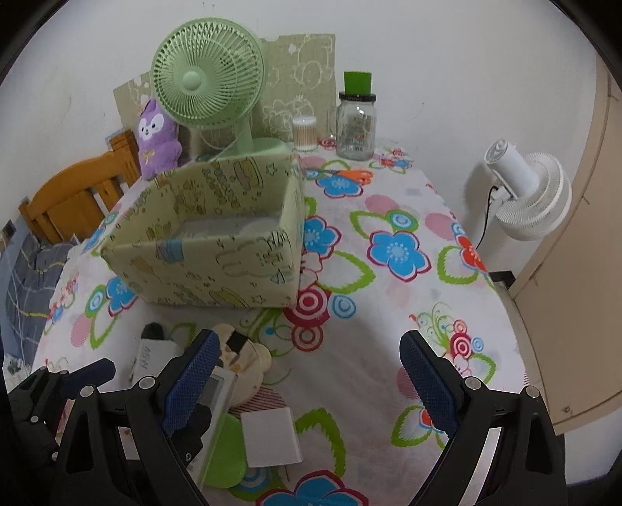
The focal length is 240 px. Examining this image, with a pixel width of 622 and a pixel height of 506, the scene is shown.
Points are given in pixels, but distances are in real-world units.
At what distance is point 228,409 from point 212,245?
13.9cm

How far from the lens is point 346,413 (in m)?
0.168

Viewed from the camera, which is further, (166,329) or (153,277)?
(166,329)

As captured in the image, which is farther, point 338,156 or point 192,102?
point 338,156

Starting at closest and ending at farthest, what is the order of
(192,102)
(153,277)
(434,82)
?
(153,277) < (192,102) < (434,82)

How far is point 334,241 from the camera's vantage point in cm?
29.7

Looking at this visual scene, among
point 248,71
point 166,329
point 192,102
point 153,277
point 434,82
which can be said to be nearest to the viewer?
point 153,277

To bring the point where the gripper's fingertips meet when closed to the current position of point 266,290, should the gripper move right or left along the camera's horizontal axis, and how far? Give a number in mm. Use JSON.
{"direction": "left", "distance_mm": 39}

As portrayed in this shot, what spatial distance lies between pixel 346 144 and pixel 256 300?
0.368m

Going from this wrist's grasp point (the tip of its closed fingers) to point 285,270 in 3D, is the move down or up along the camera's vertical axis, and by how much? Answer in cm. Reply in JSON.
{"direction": "up", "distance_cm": 3.3}

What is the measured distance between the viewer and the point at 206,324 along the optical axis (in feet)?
0.748

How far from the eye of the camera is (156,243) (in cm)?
16.6

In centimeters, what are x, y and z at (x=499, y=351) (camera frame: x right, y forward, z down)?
(20.2, 18.3, 9.0)

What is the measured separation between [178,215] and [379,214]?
0.964ft

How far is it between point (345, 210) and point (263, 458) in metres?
0.315

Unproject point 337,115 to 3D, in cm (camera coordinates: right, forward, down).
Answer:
(5.5, 40.7, -29.9)

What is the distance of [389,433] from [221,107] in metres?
0.467

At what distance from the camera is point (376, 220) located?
0.321 m

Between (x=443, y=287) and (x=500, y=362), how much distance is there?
11.1cm

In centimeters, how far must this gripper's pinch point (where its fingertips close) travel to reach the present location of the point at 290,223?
8.6

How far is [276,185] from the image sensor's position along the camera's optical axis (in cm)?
28.6

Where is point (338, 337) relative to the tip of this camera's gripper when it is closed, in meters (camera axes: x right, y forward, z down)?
(0.025, 0.085, 0.029)

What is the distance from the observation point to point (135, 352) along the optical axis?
0.670ft

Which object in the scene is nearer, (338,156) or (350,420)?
(350,420)

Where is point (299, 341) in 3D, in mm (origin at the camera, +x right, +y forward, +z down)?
(-10, 214, 69)

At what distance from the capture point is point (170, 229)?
292 mm

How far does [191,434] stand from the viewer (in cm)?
9.1
